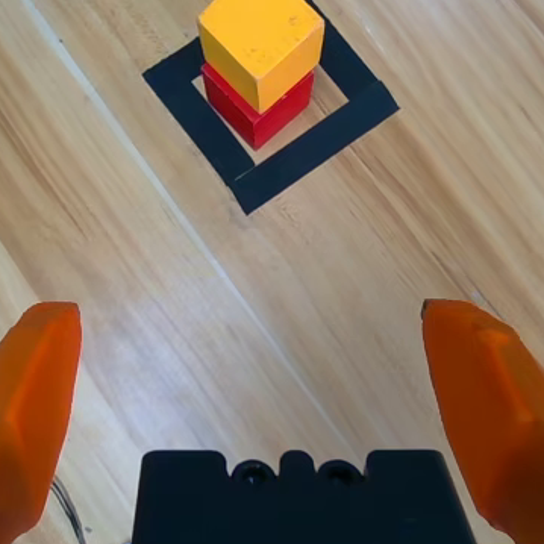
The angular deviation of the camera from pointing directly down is 8°.
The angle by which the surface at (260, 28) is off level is 1°.
